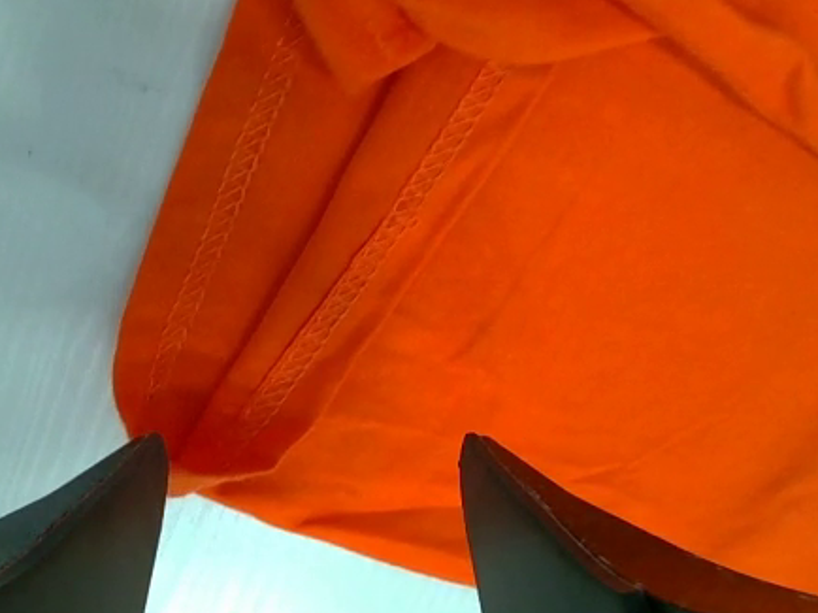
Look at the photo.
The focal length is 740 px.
Does the ray from the fingers go within 1in of the orange cloth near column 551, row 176? Return JSON.

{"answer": false}

Say the depth of the orange cloth. Measure in inches. Return JSON.

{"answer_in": 7.0}

